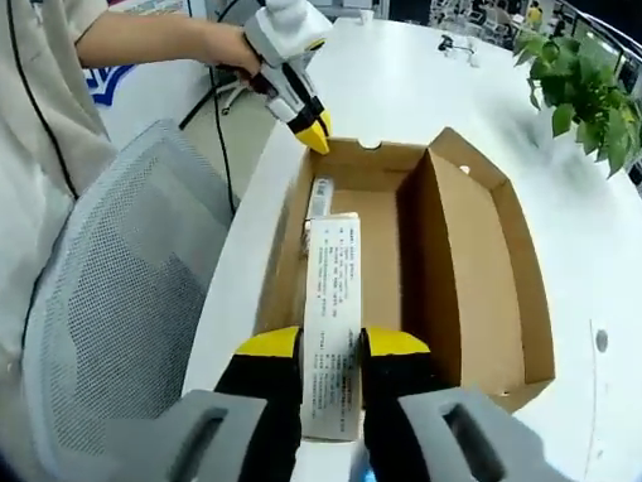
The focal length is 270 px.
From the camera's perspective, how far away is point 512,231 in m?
0.304

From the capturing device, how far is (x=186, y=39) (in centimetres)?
19.8

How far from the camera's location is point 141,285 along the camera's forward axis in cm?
25.8

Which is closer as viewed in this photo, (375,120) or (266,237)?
(266,237)

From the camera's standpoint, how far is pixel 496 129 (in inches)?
19.05

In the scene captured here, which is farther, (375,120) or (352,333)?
(375,120)

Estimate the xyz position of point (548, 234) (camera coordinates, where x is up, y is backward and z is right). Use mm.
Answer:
(-1, -331, 385)

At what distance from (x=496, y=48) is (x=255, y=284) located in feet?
5.705

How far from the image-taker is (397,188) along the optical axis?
36.6 centimetres

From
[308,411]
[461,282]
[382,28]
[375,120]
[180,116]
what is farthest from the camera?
[180,116]

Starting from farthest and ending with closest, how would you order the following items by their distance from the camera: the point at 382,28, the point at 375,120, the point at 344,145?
the point at 382,28 → the point at 375,120 → the point at 344,145

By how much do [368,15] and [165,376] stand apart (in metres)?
1.539

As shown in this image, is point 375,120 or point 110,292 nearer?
point 110,292

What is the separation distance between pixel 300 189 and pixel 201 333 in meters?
0.206

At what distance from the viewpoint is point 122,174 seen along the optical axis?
0.227 meters

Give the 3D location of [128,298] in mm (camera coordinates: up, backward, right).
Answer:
(-71, -237, -216)

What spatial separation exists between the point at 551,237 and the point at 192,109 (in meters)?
2.373

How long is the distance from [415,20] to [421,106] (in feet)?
8.527

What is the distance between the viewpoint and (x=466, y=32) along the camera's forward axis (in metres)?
3.375

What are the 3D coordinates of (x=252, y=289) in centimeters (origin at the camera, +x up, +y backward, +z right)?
(-5.9, -30.6, -8.1)

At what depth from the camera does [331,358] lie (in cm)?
11.2

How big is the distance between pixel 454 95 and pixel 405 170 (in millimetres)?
442

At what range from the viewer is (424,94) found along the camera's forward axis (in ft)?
1.832
